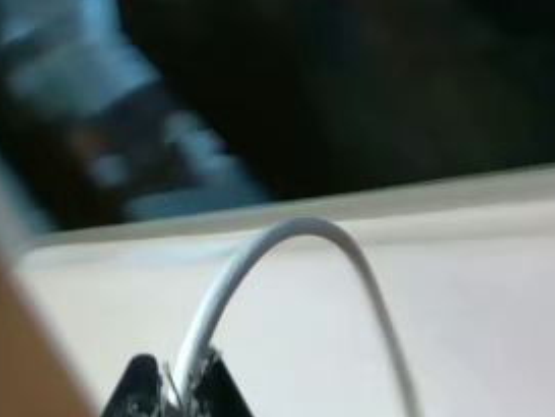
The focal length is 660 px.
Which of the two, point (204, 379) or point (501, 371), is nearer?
point (204, 379)

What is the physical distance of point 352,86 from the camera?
0.708 meters

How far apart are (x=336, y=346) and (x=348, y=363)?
0.064 ft

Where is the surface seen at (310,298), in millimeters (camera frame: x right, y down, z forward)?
(27, 83, 633)

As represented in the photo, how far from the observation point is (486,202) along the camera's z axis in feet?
1.634

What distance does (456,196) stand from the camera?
52.3 centimetres

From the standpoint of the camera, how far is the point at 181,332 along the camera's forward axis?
0.798 m

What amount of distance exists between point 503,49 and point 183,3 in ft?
1.152

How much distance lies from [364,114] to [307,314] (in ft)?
0.721

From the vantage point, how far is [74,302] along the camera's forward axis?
36.52 inches

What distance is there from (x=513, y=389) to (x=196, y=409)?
1.728 ft

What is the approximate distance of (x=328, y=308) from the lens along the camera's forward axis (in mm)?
629

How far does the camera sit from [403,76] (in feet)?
2.224

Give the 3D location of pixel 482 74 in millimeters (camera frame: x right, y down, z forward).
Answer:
(184, -124, 641)

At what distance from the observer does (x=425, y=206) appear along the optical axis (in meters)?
0.531

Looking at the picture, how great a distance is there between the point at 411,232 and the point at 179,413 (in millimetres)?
470

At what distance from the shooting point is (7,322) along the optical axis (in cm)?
98.9

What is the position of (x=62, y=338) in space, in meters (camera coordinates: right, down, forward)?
(-0.344, 0.209, 1.022)

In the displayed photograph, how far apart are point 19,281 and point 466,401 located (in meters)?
0.711
